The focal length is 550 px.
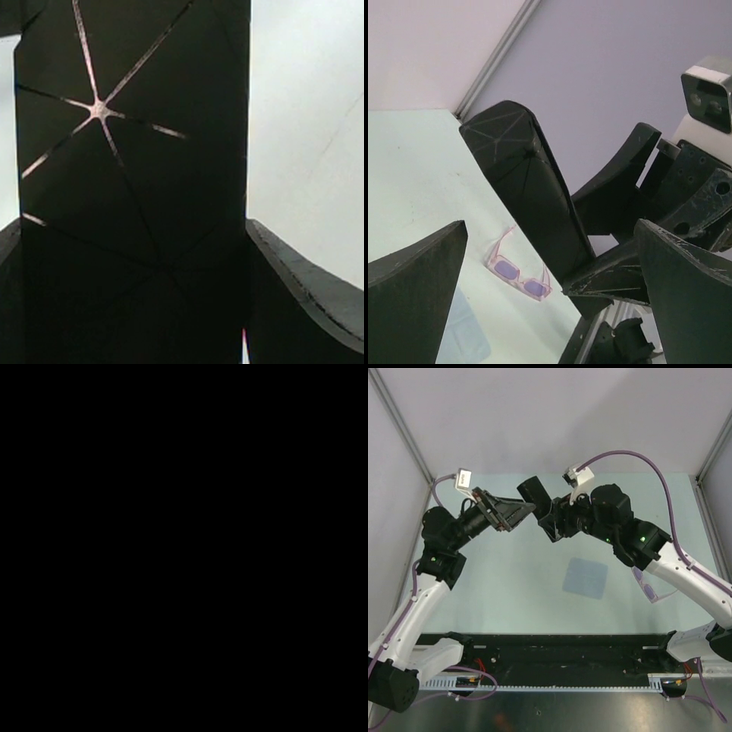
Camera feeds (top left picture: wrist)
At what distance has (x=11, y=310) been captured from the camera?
0.366 ft

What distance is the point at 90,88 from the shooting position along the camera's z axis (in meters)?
0.119

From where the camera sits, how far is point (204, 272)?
0.127 meters

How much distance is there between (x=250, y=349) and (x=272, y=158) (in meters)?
0.411

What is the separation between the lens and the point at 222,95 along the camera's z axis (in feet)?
0.396

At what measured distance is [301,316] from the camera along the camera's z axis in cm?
8.8

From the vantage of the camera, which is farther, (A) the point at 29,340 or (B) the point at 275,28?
(B) the point at 275,28

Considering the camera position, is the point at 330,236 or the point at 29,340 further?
the point at 330,236

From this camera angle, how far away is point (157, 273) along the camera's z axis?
12.6 centimetres

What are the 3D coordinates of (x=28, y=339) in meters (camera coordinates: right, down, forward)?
(-0.037, 0.038, 0.130)

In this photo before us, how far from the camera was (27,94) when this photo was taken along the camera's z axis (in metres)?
0.119

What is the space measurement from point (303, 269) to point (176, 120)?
0.042 meters

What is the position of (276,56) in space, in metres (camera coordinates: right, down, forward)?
(0.098, -0.131, 0.573)

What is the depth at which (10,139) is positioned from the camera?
59.8 centimetres

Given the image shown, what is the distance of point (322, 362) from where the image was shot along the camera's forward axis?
79mm

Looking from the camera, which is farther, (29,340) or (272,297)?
(29,340)

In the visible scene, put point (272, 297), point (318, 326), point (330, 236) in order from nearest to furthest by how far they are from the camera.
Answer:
1. point (318, 326)
2. point (272, 297)
3. point (330, 236)

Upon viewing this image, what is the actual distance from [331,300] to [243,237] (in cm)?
3.9

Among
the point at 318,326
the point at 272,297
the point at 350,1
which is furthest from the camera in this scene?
the point at 350,1

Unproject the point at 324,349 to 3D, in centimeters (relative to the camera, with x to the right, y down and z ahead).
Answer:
(2.0, 2.3, 7.8)

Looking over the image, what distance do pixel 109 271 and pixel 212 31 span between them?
0.058m

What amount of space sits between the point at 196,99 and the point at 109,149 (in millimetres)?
22

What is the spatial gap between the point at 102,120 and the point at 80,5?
0.083 ft
